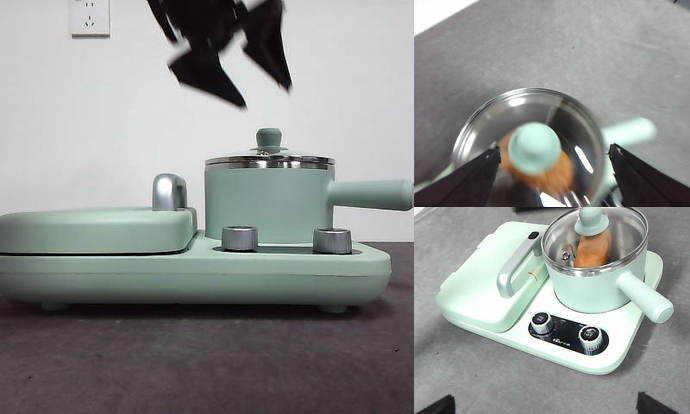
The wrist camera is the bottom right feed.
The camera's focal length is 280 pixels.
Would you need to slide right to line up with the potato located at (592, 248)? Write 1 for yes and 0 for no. 1
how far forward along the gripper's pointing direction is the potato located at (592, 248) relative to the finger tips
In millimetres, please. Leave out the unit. 322
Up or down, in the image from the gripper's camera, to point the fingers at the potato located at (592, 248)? up
